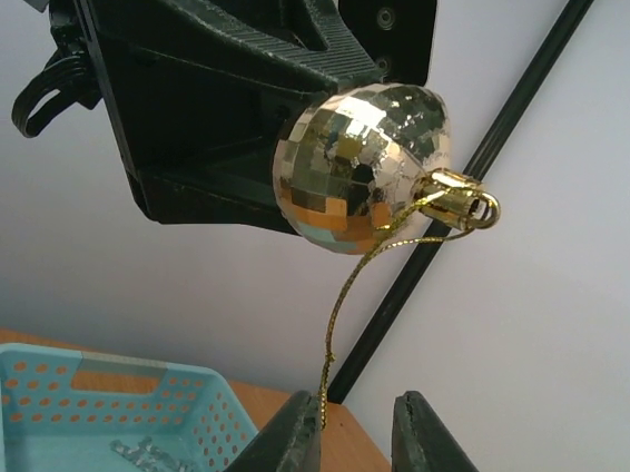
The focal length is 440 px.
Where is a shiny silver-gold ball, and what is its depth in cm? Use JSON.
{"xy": [352, 158], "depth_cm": 8.0}
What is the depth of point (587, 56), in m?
0.764
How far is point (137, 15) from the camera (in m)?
0.106
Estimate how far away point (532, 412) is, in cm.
61.5
